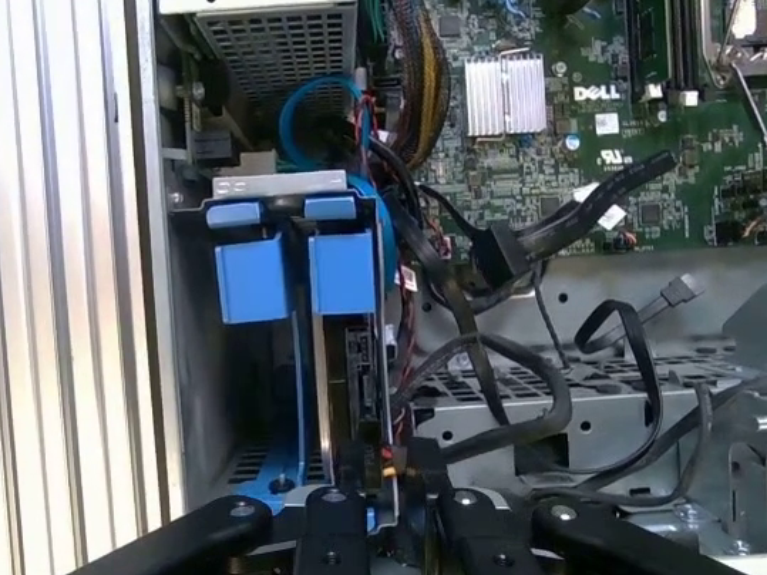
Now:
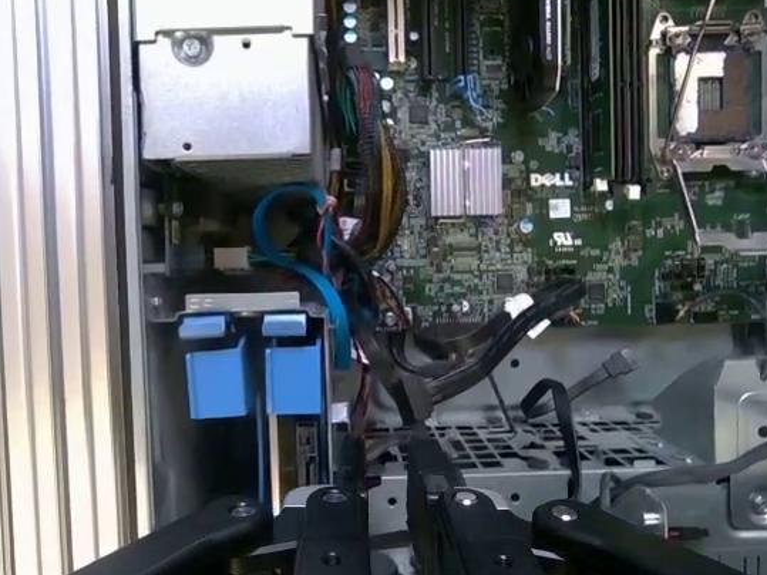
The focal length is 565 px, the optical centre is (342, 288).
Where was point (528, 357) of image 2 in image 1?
[577, 290]
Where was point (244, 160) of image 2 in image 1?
[277, 14]
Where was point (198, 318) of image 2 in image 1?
[228, 205]
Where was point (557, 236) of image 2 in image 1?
[605, 155]
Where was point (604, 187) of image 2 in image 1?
[658, 93]
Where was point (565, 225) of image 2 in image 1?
[614, 142]
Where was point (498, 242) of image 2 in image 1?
[541, 163]
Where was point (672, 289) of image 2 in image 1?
[733, 208]
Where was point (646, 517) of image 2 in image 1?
[761, 421]
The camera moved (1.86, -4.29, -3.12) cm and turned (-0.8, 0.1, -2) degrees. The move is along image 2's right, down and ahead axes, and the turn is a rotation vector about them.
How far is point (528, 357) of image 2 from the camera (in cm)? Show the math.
In image 1: (577, 290)
Lens distortion: small
Without the rotation = (577, 290) rotated by (0.8, -0.1, 2) degrees = (576, 290)
Disparity in y = 290 - 357 = -67 px
Pixels from centre = 290 - 288 = 2 px
Depth = (focal length × move down - pixels from centre × move ahead) / disparity = (565 × (-4.29) - 2 × (-3.12)) / (-67) = (-2423.85 - (-6.24)) / (-67) = -2417.61 / (-67) = 36.1 cm
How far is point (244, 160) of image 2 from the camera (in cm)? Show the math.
In image 1: (277, 14)
Lens distortion: small
Without the rotation = (277, 14) rotated by (0.8, -0.1, 2) degrees = (285, 2)
Disparity in y = 2 - 160 = -158 px
Pixels from centre = 2 - 288 = -286 px
Depth = (focal length × move down - pixels from centre × move ahead) / disparity = (565 × (-4.29) - (-286) × (-3.12)) / (-158) = (-2423.85 - 892.32) / (-158) = -3316.17 / (-158) = 21.0 cm
